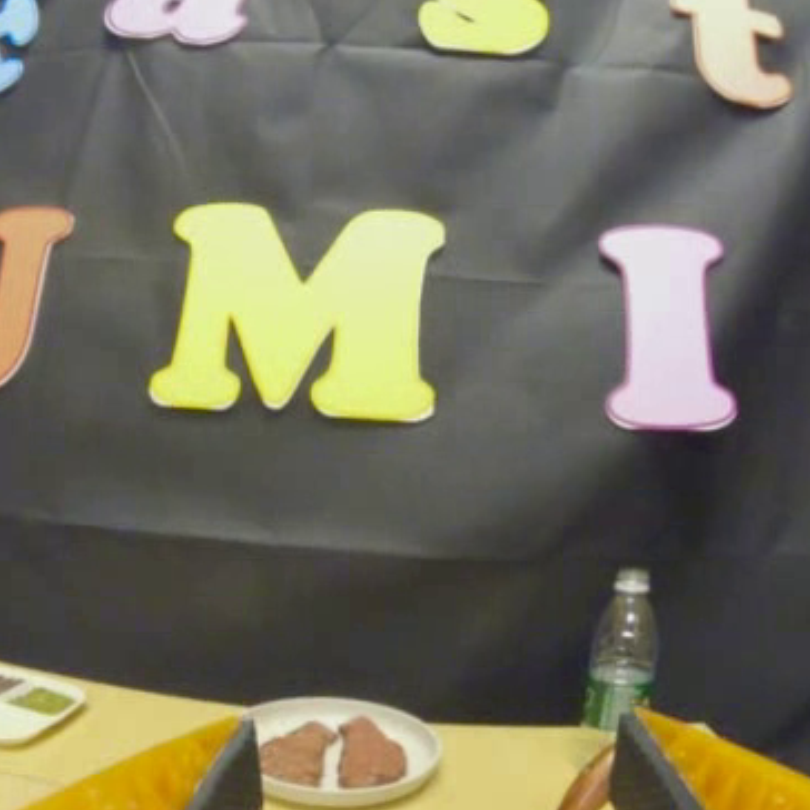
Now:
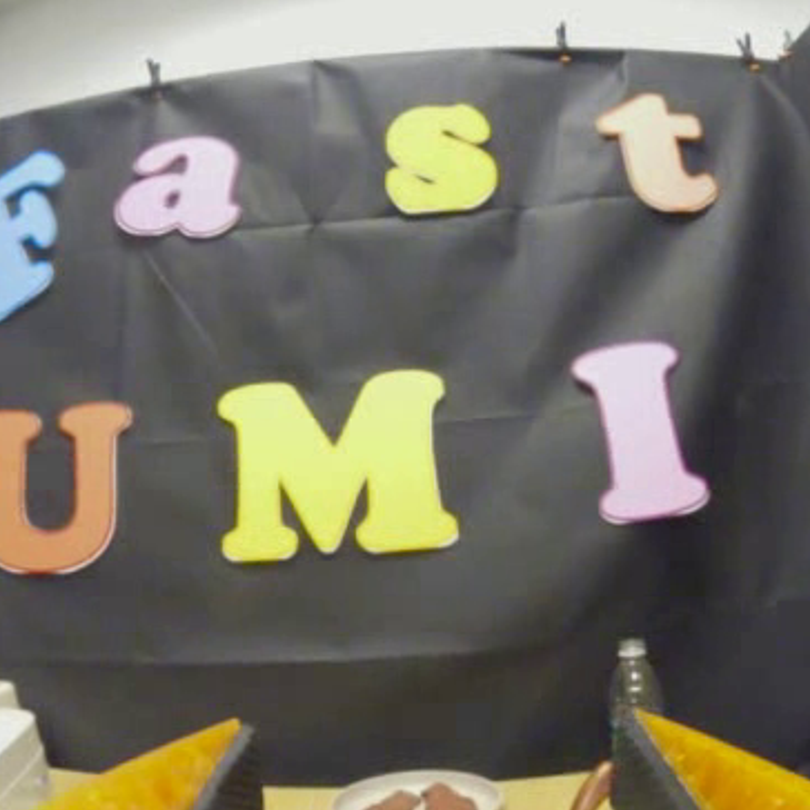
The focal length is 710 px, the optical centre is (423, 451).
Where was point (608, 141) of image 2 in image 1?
[679, 18]
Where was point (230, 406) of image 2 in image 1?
[189, 223]
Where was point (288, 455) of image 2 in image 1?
[246, 287]
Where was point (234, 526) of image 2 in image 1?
[168, 362]
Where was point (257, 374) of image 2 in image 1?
[227, 194]
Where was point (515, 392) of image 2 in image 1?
[527, 256]
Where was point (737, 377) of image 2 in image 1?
[784, 292]
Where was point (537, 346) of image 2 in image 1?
[562, 210]
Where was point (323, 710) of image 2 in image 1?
[237, 604]
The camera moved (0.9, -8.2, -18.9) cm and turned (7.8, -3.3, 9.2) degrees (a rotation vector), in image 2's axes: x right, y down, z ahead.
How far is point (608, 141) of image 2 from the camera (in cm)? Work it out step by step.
In image 1: (679, 18)
Lens distortion: too large to triangulate
Estimated depth ≈ 119.8 cm
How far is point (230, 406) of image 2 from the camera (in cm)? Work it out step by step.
In image 1: (189, 223)
Lens distortion: too large to triangulate
Estimated depth ≈ 110.8 cm
